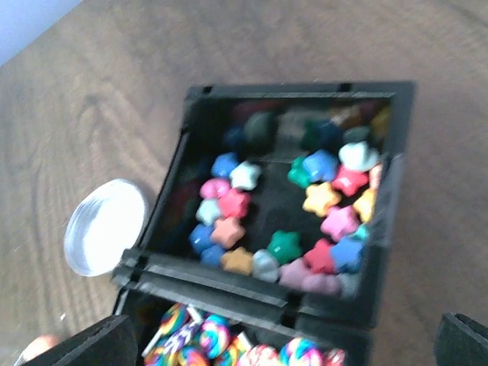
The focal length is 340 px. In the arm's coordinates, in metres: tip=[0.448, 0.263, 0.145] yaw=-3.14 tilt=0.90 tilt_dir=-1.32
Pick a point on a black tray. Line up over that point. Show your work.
Black tray: at (155, 255)
Where the gripper would land: (321, 345)
Gap right in the image ≈ -0.090 m
Gap up in the image ≈ 0.046 m
Image right, in the arm's axes = (cos(yaw), sin(yaw)) = (cos(-3.14), sin(-3.14)) = (-1.000, -0.002)
Image up, in the arm's axes = (-sin(yaw), cos(yaw)) = (0.002, -1.000)
Move = gap right · image right + gap up · image up = -0.090 · (-1.000, -0.002) + 0.046 · (0.002, -1.000) = (0.090, -0.046) m
Target = tip + move = (0.448, 0.263) + (0.090, -0.046) = (0.538, 0.217) m
Distance to move = √(0.090² + (-0.046)²) = 0.101 m
Lined up to begin with (within 0.02 m)? 0.101 ≥ 0.02, so no
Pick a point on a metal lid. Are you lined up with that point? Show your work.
Metal lid: at (108, 220)
Where the gripper would land: (321, 345)
Gap right in the image ≈ -0.212 m
Gap up in the image ≈ 0.113 m
Image right, in the arm's axes = (cos(yaw), sin(yaw)) = (cos(-3.14), sin(-3.14)) = (-1.000, -0.002)
Image up, in the arm's axes = (-sin(yaw), cos(yaw)) = (0.002, -1.000)
Move = gap right · image right + gap up · image up = -0.212 · (-1.000, -0.002) + 0.113 · (0.002, -1.000) = (0.212, -0.113) m
Target = tip + move = (0.448, 0.263) + (0.212, -0.113) = (0.660, 0.150) m
Distance to move = √(0.212² + (-0.113)²) = 0.240 m
Lined up (within 0.02 m)? 0.240 ≥ 0.02, so no
